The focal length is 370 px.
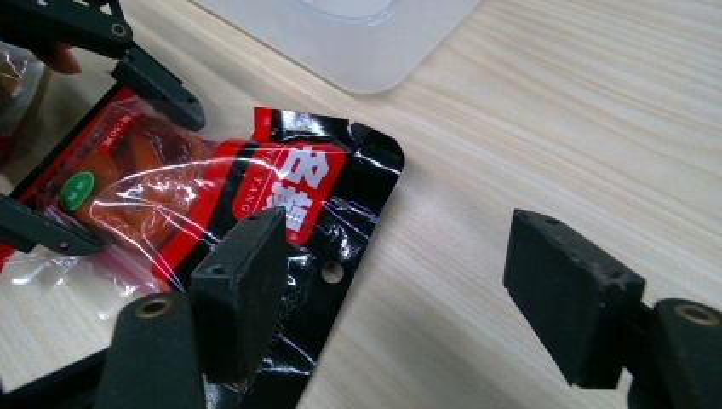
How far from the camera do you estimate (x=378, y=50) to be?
15.5 centimetres

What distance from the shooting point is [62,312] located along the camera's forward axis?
15.0cm

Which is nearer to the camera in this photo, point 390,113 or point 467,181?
point 467,181

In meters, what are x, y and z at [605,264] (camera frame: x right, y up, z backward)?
(0.046, -0.011, -0.069)

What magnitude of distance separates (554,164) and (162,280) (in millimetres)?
164

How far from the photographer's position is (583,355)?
6.9cm

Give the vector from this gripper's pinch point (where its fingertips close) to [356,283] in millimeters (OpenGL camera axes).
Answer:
(-10, -24, -32)

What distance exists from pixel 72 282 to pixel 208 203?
0.072 meters

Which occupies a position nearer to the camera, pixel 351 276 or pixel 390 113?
pixel 351 276

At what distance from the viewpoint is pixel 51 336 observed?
0.146m

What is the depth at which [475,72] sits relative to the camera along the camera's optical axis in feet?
0.617

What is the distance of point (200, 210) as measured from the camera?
142mm

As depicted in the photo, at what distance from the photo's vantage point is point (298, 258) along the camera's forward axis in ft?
0.476

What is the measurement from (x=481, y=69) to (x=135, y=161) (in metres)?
0.166

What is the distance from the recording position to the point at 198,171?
0.479 feet

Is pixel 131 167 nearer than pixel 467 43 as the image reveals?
Yes

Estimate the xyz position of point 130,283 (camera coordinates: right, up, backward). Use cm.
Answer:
(-9.3, -3.2, -14.8)

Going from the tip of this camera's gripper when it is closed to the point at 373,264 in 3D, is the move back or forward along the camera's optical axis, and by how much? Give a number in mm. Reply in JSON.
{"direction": "forward", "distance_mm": 35}

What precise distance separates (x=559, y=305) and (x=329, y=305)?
84mm

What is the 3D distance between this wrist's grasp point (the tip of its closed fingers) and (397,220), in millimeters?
43

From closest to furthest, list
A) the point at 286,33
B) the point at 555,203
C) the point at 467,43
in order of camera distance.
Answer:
the point at 555,203, the point at 286,33, the point at 467,43

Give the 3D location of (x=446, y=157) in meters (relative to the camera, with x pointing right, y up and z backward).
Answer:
(0.039, 0.021, -0.166)

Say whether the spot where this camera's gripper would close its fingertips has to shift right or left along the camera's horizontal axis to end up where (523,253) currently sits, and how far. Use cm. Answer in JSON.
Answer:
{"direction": "right", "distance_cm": 3.1}

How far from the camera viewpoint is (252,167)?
5.75 inches

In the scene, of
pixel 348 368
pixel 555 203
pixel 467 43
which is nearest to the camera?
pixel 348 368

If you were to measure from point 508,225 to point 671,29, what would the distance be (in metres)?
0.147

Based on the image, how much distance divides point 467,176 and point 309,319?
0.292 feet
